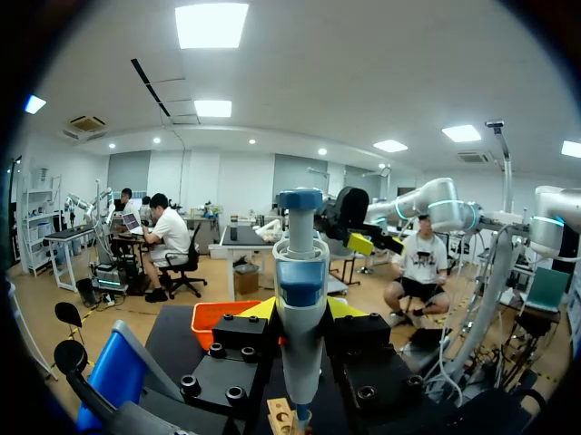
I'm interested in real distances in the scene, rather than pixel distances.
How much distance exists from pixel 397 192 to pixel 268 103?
230.45 inches

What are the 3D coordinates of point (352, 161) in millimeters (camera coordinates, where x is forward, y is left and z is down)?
(5730, -1692, -2064)

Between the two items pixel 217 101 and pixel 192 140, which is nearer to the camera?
pixel 217 101

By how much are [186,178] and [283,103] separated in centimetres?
349.7

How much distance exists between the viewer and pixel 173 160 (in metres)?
4.245

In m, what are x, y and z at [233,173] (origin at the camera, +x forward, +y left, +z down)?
(4.925, 1.794, -1.453)

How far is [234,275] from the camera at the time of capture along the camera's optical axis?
7.733 feet

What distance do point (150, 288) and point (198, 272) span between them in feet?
3.044

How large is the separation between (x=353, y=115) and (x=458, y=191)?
4393mm

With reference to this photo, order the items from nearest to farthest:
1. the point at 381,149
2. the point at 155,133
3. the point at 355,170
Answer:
the point at 155,133, the point at 381,149, the point at 355,170

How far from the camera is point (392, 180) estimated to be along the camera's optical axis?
6.708 m

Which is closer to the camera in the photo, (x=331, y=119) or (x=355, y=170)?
(x=331, y=119)

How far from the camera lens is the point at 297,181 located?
225.14 inches

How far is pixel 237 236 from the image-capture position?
1977 mm

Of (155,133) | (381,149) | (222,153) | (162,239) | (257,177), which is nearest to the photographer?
(162,239)

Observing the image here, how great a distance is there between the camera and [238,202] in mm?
5092

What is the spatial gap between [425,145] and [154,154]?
6.865 m

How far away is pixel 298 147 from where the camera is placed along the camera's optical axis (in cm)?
459.8

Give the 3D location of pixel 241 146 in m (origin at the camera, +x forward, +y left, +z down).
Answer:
(4.520, 1.508, -2.078)

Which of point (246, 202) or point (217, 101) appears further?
point (246, 202)

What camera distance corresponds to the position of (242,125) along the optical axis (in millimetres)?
3324

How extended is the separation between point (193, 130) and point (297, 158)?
3.244 meters

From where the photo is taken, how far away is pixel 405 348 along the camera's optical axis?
0.924 metres
